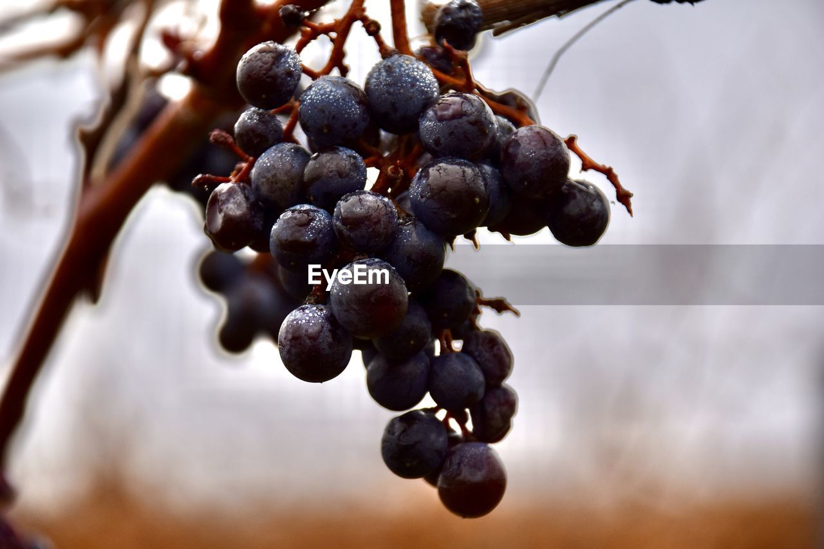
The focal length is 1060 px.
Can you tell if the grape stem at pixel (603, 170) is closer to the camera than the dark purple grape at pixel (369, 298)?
nope
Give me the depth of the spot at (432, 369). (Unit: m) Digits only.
0.207
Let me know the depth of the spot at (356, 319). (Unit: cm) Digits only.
17.4
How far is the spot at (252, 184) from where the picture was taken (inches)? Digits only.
7.5
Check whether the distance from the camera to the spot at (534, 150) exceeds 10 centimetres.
yep
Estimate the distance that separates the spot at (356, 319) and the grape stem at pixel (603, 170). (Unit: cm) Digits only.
5.9
